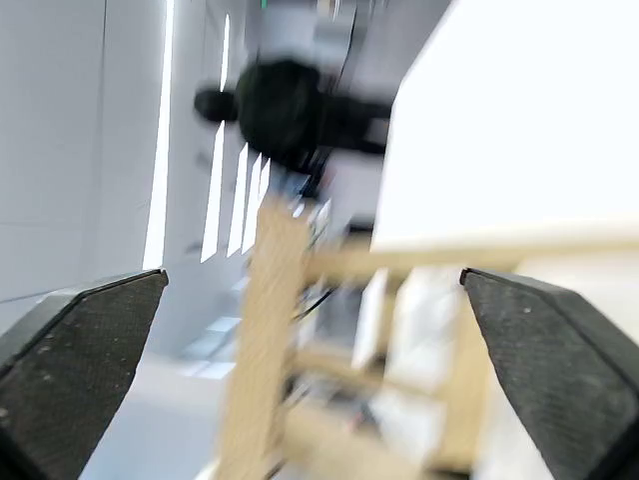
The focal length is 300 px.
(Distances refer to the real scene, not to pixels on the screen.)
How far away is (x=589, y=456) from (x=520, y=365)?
0.02m

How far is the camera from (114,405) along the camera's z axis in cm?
7.4

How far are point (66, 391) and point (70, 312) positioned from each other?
15 millimetres

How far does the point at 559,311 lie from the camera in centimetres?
5.9

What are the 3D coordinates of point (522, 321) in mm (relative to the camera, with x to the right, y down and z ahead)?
(47, 14, 69)

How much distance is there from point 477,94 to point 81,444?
49.0 centimetres

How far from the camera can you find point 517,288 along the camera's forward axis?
0.07m

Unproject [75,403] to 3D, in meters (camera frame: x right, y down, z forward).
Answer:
(-0.049, 0.029, 0.061)

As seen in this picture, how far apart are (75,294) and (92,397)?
23mm

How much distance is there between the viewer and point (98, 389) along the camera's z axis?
6.8 cm

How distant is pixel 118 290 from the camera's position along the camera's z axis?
0.250ft

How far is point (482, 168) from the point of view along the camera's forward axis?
36.9 cm

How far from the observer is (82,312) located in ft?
0.21

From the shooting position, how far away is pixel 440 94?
0.51m

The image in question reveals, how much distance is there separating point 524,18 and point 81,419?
18.08 inches

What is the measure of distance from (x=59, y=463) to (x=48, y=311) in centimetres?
2.8

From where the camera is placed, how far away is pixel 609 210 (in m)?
0.21

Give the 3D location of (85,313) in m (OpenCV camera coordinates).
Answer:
(-0.049, 0.012, 0.065)
